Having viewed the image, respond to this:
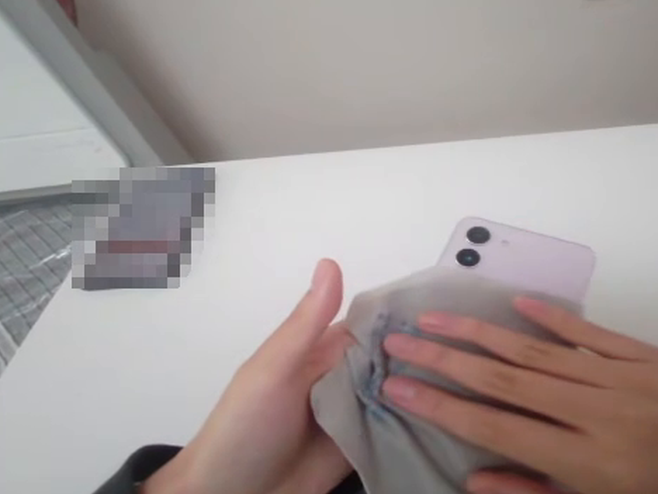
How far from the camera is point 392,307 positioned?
0.208 metres

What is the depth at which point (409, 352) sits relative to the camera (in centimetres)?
19.9

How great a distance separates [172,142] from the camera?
785 millimetres

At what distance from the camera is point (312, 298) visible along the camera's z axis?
0.576 ft

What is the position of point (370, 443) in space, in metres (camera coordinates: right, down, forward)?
(0.019, 0.107, 0.201)

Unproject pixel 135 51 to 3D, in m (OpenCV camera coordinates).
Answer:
(-0.288, -0.391, 0.667)

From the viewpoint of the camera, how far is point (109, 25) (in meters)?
0.629

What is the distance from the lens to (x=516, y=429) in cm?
16.9

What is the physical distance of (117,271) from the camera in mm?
392

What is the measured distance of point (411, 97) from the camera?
74.0 cm

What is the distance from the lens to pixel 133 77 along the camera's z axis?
2.287 ft
